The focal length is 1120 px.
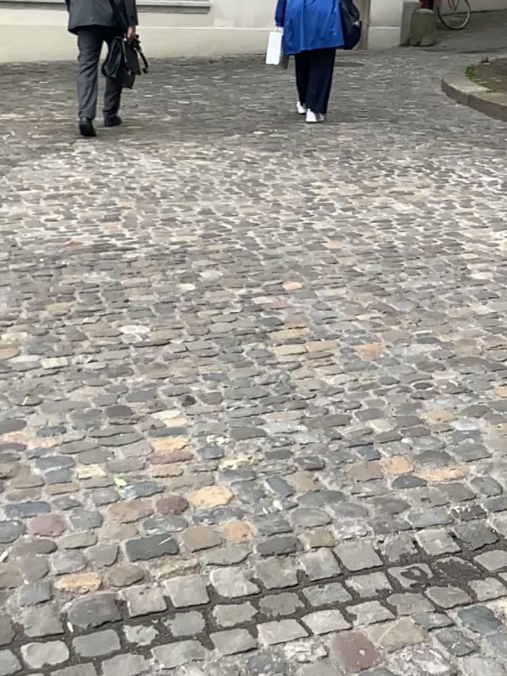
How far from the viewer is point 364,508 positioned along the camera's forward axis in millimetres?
2892

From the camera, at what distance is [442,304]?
4.49m

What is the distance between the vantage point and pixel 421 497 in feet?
9.69

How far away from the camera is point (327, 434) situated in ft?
10.8

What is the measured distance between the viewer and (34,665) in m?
2.26

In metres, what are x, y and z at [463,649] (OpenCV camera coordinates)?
(0.44, 0.65, 2.30)

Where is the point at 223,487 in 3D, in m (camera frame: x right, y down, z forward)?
(-0.08, 0.40, 2.98)

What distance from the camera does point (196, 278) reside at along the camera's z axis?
4809 millimetres

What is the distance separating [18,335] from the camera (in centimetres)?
410

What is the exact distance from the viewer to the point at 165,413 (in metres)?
3.43

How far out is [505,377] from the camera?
12.3ft

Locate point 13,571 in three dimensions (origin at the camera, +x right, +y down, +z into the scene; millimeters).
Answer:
(-558, 542, 2593)
